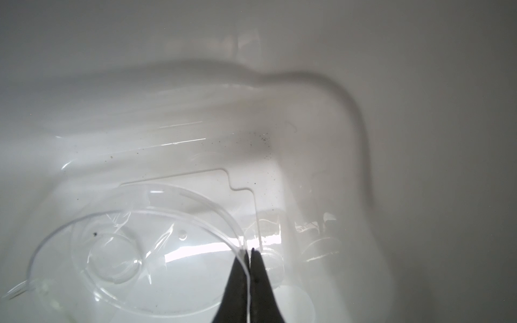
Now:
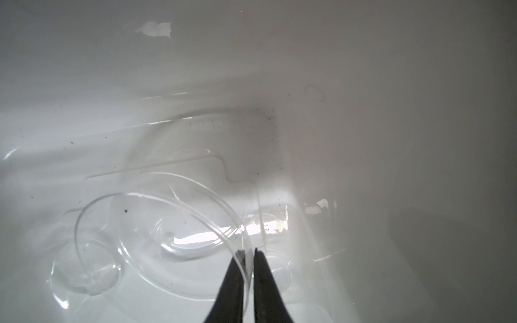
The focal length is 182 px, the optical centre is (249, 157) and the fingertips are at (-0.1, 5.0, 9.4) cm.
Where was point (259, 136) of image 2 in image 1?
[256, 153]
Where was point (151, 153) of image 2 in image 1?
[171, 166]
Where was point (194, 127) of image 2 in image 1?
[205, 146]
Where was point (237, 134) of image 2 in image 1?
[239, 151]
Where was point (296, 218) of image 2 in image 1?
[287, 222]
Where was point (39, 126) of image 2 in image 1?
[88, 144]
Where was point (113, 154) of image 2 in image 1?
[142, 167]
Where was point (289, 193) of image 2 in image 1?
[281, 200]
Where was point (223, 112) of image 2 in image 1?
[228, 134]
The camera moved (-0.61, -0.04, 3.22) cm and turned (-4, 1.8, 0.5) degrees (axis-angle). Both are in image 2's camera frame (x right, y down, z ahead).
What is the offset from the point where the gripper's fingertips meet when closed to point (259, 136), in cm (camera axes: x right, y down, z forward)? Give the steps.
Same point in image 1: (256, 153)
Lens distortion: small
Without the rotation = (256, 153) rotated by (4, -1.8, -0.5) degrees = (250, 140)
Shift in x = 250 - 259 = -9 px, too small to triangulate
Estimated depth ≈ 12.9 cm
Right of the camera = (x - centre x) × depth / focal length = (259 - 249) × 12.9 / 182 = 0.7 cm
Down from the camera = (y - centre y) × depth / focal length = (136 - 157) × 12.9 / 182 = -1.5 cm
From the fingertips = (right, down, depth) - fingertips = (0.7, -1.5, 12.9) - (-0.1, 5.0, 9.4) = (0.8, -6.5, 3.5) cm
Is that point where the fingertips would close? no
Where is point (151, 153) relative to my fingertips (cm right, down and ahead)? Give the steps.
Same point in image 1: (171, 166)
Lens distortion: small
Without the rotation = (171, 166) rotated by (4, -1.8, -0.5) degrees = (164, 154)
Shift in x = 164 - 151 = 13 px
Pixels from centre = 164 - 249 = -85 px
Depth = (focal length × move right - pixels from centre × move ahead) / shift = (182 × (-0.61) - (-85) × 3.22) / 13 = (-111.02 - (-273.7)) / 13 = 162.68 / 13 = 12.5 cm
Right of the camera = (x - centre x) × depth / focal length = (151 - 249) × 12.5 / 182 = -6.7 cm
Down from the camera = (y - centre y) × depth / focal length = (153 - 157) × 12.5 / 182 = -0.3 cm
From the fingertips = (right, down, depth) - fingertips = (-6.7, -0.3, 12.5) - (-0.1, 5.0, 9.4) = (-6.6, -5.3, 3.1) cm
Is that point where the fingertips would close? no
